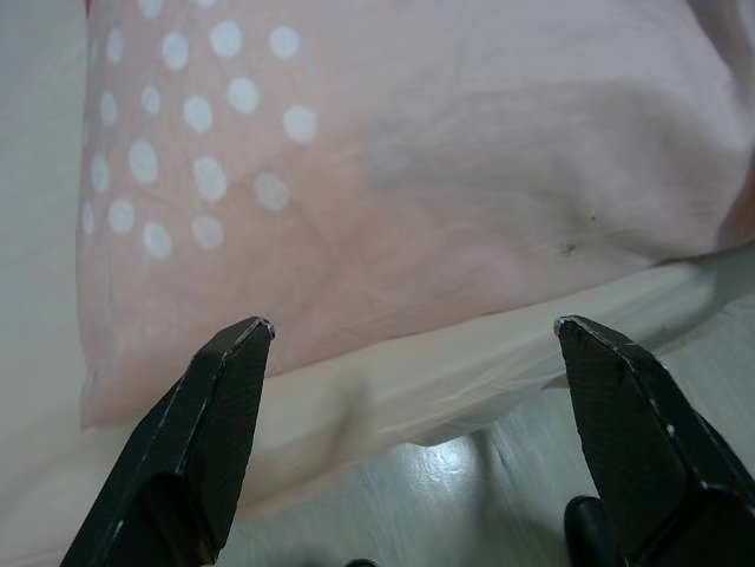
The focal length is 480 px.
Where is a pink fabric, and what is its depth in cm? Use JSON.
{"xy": [362, 171], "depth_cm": 18.6}
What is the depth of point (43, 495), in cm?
25.2
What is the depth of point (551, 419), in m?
0.73
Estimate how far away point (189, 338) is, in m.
0.21
